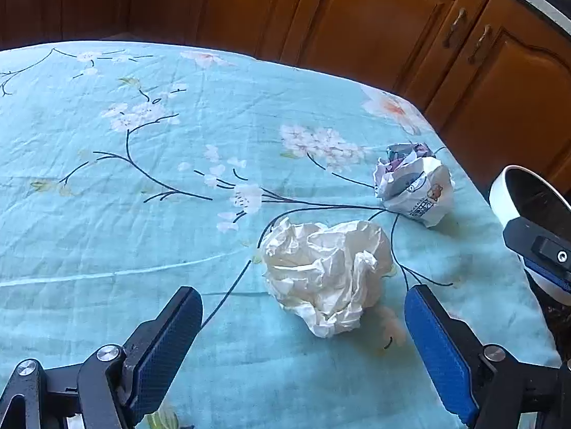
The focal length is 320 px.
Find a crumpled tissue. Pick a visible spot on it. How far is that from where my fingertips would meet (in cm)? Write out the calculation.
Where the fingertips would meet: pixel (300, 288), depth ≈ 13.1 cm
Crumpled tissue: pixel (329, 272), depth ≈ 13.6 cm
Ahead = object depth - fingertip depth = 13.6 - 13.1 = 0.5 cm
Right of the fingertips ≈ 1.3 cm
Down from the fingertips ≈ -0.6 cm
Total distance = √(ahead² + right² + down²) = √(0.5² + 1.3² + (-0.6)²) = 1.5 cm
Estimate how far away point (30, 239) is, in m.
0.133
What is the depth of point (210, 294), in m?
0.155
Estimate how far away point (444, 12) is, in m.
0.596
